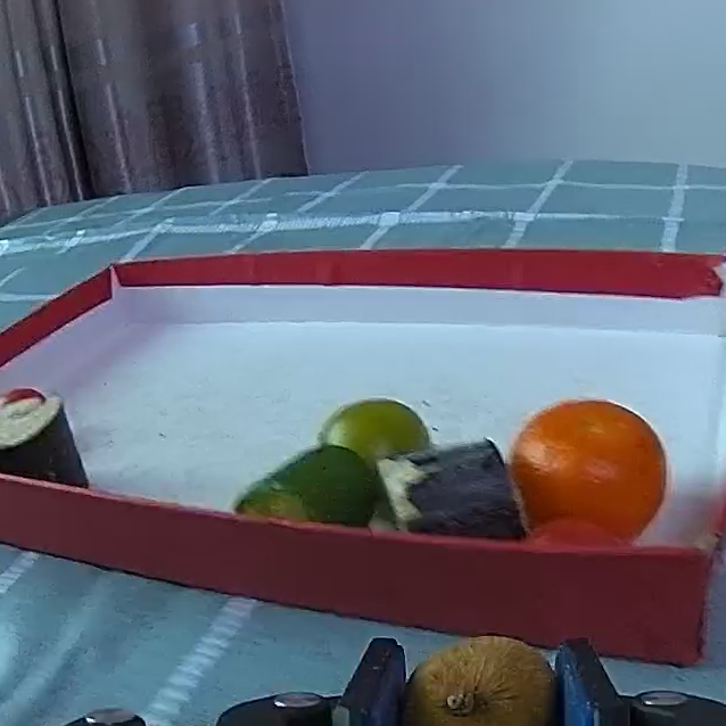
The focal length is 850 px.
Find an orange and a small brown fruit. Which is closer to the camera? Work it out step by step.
Orange: at (591, 468), depth ≈ 21.5 cm
Small brown fruit: at (479, 709), depth ≈ 12.1 cm
Depths: 12.1 < 21.5
Closer to the camera: small brown fruit
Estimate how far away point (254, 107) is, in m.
1.304
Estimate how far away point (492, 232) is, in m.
0.497
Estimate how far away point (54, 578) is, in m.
0.242
